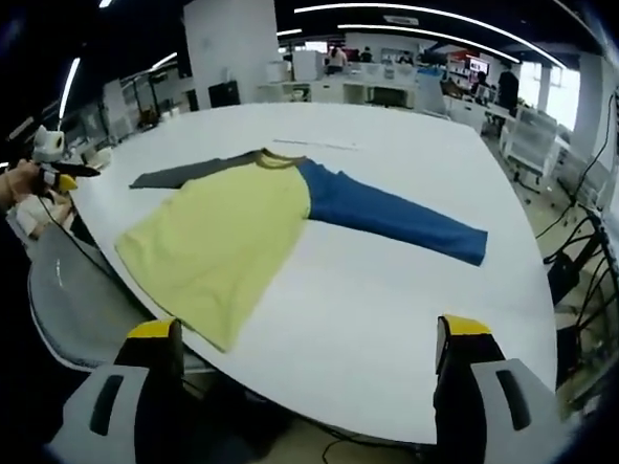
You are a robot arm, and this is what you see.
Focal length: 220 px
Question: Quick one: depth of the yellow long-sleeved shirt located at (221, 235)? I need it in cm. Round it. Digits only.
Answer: 35

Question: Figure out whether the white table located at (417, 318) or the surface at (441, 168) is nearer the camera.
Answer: white table located at (417, 318)

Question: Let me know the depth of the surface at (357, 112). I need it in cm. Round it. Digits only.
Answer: 87

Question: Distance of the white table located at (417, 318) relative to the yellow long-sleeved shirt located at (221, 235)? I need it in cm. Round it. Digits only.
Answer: 32

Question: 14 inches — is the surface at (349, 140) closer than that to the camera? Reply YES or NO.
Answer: NO

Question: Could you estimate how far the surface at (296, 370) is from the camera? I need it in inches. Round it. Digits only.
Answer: 8

